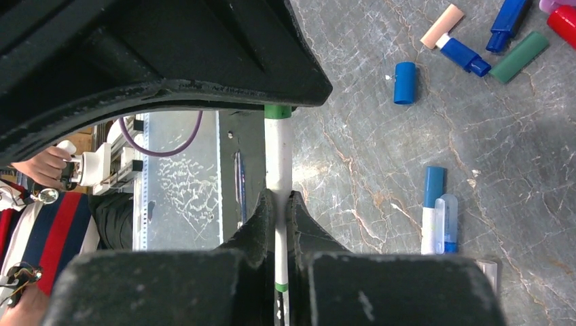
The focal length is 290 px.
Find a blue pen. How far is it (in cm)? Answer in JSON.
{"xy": [500, 27], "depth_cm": 18.4}
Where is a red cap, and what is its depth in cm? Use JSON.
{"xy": [562, 23], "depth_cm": 16.7}
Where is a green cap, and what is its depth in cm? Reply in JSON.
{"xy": [534, 43], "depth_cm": 17.4}
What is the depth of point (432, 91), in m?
0.23
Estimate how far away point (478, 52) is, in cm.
20.3
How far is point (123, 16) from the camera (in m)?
0.08
